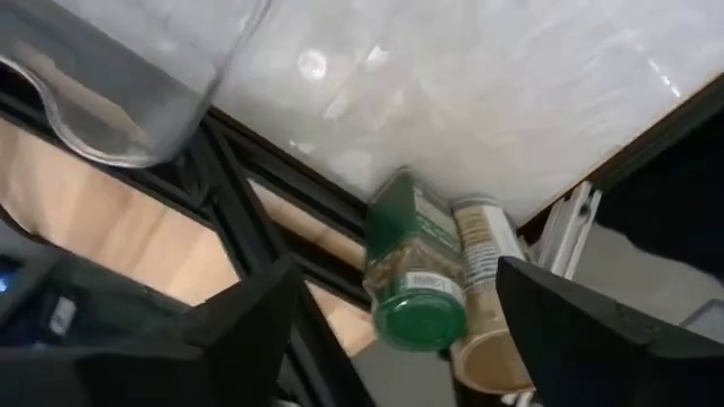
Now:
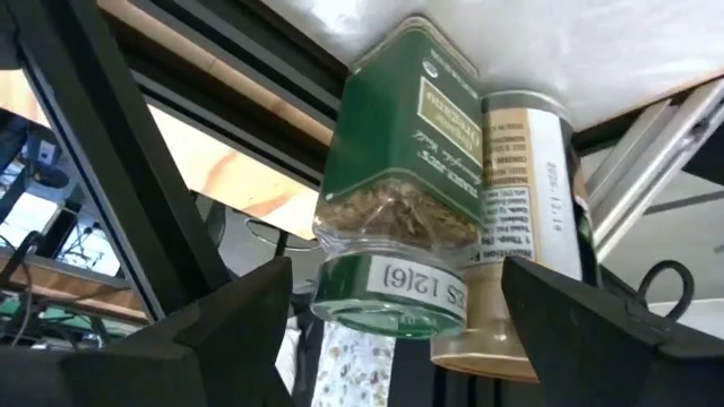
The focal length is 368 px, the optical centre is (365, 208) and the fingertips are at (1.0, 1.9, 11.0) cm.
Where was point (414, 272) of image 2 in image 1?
[430, 277]
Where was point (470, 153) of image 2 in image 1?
[449, 231]
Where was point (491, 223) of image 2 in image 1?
[473, 264]
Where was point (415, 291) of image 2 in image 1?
[433, 286]
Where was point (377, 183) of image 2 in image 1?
[400, 244]
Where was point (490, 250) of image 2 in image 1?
[476, 278]
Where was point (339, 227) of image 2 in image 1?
[380, 279]
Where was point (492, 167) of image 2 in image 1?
[466, 237]
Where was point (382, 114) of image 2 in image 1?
[395, 213]
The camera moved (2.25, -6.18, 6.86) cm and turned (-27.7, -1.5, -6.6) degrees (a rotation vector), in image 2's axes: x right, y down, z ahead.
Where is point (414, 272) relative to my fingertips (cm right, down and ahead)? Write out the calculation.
Match in image 1: (430, 277)
Lens distortion: small
With the camera's turn undone = (430, 277) rotated by (27.7, 1.5, 6.6) degrees = (444, 103)
Disparity in y = 103 - 272 = -169 px
Pixels from centre = 103 - 208 = -105 px
Depth = (focal length * move down - pixels from centre * move ahead) / disparity = (368 * (-6.18) - (-105) * 6.86) / (-169) = (-2274.24 - (-720.3)) / (-169) = -1553.94 / (-169) = 9.2 cm
Right of the camera = (x - centre x) * depth / focal length = (414 - 365) * 9.2 / 368 = 1.2 cm
Down from the camera = (y - centre y) * depth / focal length = (272 - 208) * 9.2 / 368 = 1.6 cm
From the fingertips = (right, down, depth) - fingertips = (1.2, 1.6, 9.2) - (1.0, 1.9, 11.0) = (0.2, -0.3, -1.8) cm
Between the fingers? yes
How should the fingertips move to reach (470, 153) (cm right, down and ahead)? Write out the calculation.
Match in image 1: (449, 231)
Lens distortion: small
With the camera's turn undone = (449, 231) rotated by (27.7, 1.5, 6.6) degrees = (475, 55)
Disparity in y = 55 - 153 = -98 px
Pixels from centre = 55 - 208 = -153 px
Depth = (focal length * move down - pixels from centre * move ahead) / disparity = (368 * (-6.18) - (-153) * 6.86) / (-98) = (-2274.24 - (-1049.58)) / (-98) = -1224.66 / (-98) = 12.5 cm
Right of the camera = (x - centre x) * depth / focal length = (470 - 365) * 12.5 / 368 = 3.6 cm
Down from the camera = (y - centre y) * depth / focal length = (153 - 208) * 12.5 / 368 = -1.9 cm
From the fingertips = (right, down, depth) - fingertips = (3.6, -1.9, 12.5) - (1.0, 1.9, 11.0) = (2.6, -3.8, 1.5) cm
Between the fingers? no
